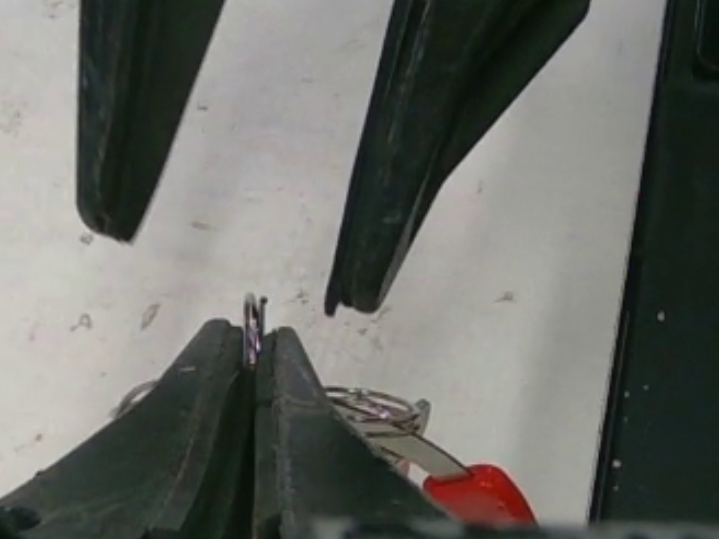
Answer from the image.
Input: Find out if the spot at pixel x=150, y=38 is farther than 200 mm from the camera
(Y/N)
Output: N
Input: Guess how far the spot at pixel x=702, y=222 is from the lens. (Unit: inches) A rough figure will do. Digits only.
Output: 14
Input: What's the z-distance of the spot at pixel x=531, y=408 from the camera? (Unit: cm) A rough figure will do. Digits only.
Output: 31
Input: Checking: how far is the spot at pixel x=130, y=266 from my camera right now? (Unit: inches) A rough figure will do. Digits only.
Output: 14
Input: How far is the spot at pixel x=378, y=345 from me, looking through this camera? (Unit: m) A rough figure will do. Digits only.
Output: 0.33
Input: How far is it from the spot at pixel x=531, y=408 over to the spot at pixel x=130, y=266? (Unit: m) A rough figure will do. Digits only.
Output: 0.15
